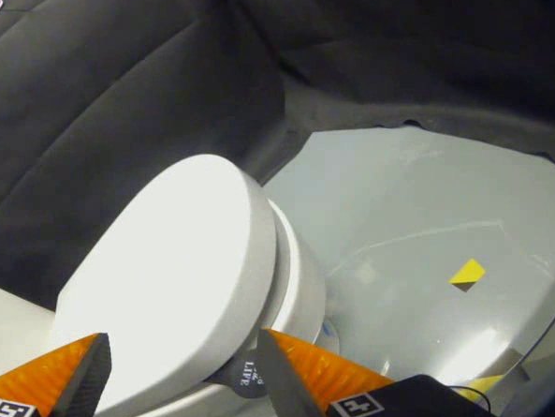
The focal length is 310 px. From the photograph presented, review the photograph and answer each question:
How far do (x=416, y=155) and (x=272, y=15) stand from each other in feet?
1.850

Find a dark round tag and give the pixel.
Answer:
[244, 374]

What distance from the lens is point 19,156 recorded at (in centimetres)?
55.9

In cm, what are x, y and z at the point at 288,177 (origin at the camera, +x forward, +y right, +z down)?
(76.7, 3.0, -8.8)

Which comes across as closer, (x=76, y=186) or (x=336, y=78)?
(x=76, y=186)

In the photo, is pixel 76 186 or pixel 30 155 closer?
pixel 30 155

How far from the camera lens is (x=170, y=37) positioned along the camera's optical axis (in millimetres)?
651

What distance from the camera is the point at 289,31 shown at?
0.728 meters

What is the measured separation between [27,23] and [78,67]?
21.4cm

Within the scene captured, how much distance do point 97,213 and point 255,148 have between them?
517mm

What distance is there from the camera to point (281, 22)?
711mm

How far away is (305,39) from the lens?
2.386ft

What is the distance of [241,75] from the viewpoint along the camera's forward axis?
804 mm

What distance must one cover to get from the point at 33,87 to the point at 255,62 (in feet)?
2.018

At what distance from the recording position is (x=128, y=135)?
702 mm

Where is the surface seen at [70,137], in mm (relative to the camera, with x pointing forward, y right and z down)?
(619, -500, -214)

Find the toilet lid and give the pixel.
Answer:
(176,276)

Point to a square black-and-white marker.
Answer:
[10, 413]

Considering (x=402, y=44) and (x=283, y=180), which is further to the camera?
(x=283, y=180)

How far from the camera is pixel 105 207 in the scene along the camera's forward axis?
0.745 metres
